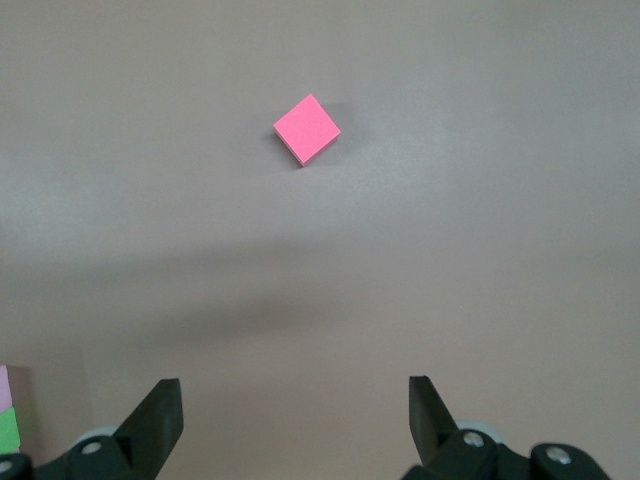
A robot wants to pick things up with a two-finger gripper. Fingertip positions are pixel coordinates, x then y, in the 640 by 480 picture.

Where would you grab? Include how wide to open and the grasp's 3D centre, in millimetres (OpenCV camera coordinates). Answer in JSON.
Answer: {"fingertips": [[283, 153], [332, 113]], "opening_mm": 81, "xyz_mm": [-19, -140, 500]}

